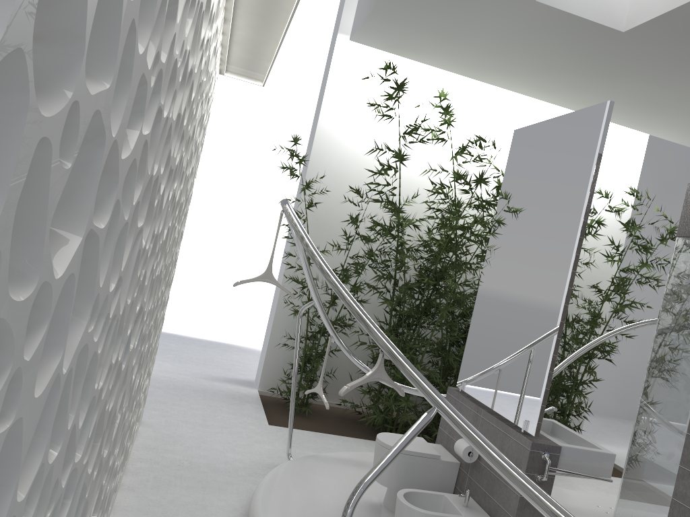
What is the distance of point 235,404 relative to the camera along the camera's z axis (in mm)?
6335

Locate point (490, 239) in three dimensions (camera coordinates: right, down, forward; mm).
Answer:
(1092, -144, 4471)

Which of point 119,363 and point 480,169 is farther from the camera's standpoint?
point 480,169

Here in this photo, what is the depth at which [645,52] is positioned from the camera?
4.98m

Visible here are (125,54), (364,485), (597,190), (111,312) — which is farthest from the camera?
(597,190)

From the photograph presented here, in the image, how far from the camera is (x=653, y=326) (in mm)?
10970

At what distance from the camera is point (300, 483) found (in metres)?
4.24

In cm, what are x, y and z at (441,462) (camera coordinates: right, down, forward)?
(65, 139, 406)

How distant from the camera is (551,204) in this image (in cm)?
378

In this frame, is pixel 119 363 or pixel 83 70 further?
pixel 119 363

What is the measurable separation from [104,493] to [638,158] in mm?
7895

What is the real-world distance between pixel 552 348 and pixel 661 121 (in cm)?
436

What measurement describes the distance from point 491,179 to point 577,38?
2803mm

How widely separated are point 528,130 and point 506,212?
604 mm

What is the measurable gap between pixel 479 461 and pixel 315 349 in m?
3.15

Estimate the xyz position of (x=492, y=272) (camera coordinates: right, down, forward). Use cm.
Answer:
(107, 11, 434)

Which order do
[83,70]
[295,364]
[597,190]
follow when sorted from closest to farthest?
[83,70]
[295,364]
[597,190]

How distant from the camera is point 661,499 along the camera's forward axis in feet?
14.8

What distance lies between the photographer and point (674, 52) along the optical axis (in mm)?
4871

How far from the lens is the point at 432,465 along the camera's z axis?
4.05 meters

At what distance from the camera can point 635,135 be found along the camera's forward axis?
26.7 ft

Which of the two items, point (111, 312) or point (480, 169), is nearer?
point (111, 312)

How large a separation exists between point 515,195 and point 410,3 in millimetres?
1992
